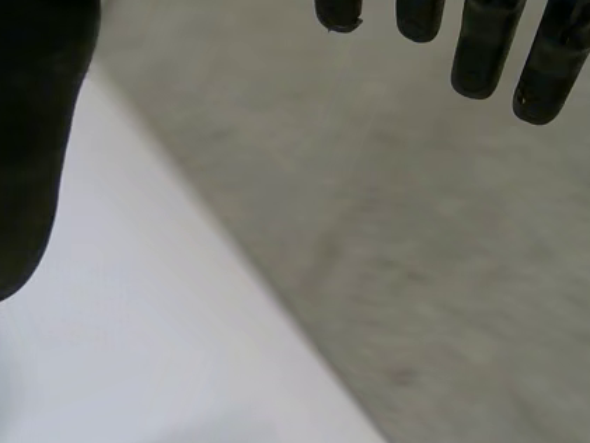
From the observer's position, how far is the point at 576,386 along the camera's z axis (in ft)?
1.864

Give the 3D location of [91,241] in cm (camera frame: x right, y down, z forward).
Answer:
(-20.6, 2.1, 56.5)

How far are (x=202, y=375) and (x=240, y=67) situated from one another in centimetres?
46.3

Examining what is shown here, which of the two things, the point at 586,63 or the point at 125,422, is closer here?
the point at 125,422

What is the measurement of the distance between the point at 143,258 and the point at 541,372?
45.0 cm

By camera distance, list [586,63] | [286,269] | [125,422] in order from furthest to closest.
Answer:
[286,269]
[586,63]
[125,422]

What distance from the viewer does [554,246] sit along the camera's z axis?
1.930 feet

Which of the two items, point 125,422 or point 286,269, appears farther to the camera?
point 286,269

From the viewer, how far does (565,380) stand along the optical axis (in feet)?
1.882

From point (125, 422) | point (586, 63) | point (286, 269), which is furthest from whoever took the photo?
point (286, 269)

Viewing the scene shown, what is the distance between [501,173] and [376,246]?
17.2cm

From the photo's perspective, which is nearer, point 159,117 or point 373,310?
point 373,310

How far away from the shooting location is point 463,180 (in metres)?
0.641

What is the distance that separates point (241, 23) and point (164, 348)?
50.3 centimetres

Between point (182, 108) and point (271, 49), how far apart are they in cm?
17.0

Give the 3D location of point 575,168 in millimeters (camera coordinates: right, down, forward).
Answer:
(301, -56, 582)

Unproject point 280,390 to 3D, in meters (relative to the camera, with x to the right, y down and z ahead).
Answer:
(-0.015, 0.183, 0.595)

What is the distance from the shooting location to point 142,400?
1.491 ft

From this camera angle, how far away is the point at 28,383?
1.319ft

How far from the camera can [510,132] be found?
2.026ft

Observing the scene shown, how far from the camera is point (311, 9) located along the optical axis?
29.69 inches

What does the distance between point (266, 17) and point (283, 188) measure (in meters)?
0.248

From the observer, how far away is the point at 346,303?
0.703 m
